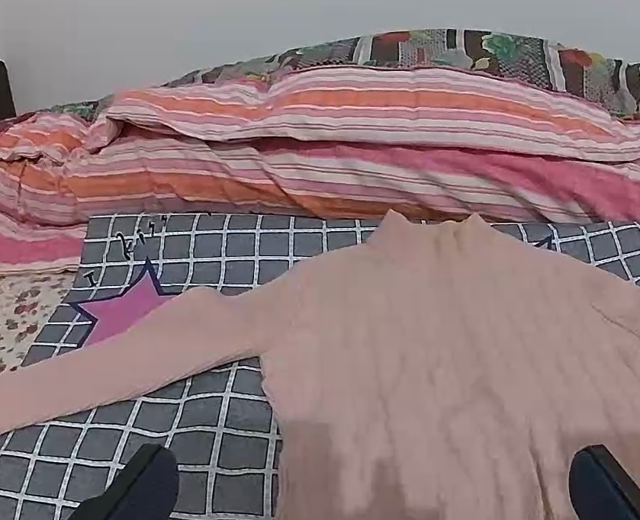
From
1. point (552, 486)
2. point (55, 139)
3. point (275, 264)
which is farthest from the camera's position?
point (55, 139)

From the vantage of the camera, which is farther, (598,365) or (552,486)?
(598,365)

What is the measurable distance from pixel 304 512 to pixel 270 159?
1.507ft

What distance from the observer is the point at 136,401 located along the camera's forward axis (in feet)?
1.267

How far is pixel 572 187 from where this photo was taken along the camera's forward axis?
54.7cm

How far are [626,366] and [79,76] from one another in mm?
1170

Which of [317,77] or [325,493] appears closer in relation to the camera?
[325,493]

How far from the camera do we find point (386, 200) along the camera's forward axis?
0.608 m

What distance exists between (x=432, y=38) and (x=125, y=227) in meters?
0.539

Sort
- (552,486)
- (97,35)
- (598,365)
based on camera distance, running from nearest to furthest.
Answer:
(552,486) < (598,365) < (97,35)

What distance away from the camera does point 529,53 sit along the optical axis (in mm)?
648

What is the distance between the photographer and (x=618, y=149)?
1.779 ft

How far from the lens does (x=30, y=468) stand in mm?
315

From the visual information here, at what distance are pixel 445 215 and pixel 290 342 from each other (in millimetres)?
289

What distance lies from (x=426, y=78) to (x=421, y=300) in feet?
1.076

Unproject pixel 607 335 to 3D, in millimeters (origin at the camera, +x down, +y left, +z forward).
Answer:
(72, -292, 412)

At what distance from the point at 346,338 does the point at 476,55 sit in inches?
19.47

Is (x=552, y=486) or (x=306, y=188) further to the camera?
(x=306, y=188)

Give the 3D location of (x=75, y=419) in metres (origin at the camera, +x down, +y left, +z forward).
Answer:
(0.134, 0.223, 0.363)

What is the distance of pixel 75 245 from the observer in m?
0.655

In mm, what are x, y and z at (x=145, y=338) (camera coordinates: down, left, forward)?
(74, 176, 445)

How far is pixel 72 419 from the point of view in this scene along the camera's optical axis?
0.362 m

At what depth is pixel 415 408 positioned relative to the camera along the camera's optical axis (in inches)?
13.89
